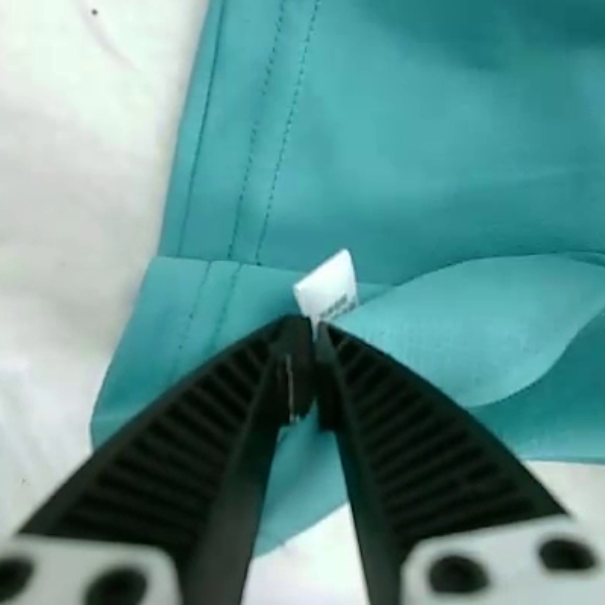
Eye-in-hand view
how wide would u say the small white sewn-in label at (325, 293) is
1.6 centimetres
